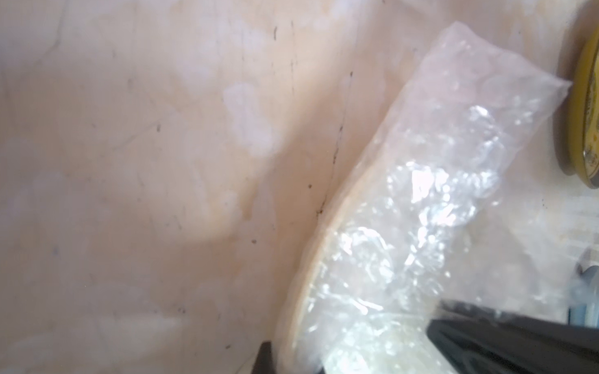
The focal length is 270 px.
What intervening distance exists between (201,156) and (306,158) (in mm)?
38

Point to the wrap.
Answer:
[418, 214]

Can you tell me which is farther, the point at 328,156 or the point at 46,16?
the point at 328,156

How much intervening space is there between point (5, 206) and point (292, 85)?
0.08 meters

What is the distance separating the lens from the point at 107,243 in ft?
0.23

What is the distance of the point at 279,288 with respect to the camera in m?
0.10

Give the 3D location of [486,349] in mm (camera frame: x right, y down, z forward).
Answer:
(69, 57, 103)

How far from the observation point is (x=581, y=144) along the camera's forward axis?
0.25 metres

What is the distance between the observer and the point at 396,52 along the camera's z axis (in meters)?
0.13

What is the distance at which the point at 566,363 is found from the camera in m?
0.09

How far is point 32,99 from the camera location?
60mm

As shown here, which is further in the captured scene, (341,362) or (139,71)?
(341,362)

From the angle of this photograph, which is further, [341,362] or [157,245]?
[341,362]

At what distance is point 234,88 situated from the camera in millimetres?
87

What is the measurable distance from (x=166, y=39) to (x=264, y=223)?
0.06 metres

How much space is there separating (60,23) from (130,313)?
7.1 cm

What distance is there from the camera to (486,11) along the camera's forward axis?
169 millimetres

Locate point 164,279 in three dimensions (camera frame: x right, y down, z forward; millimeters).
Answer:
(-40, 26, 78)
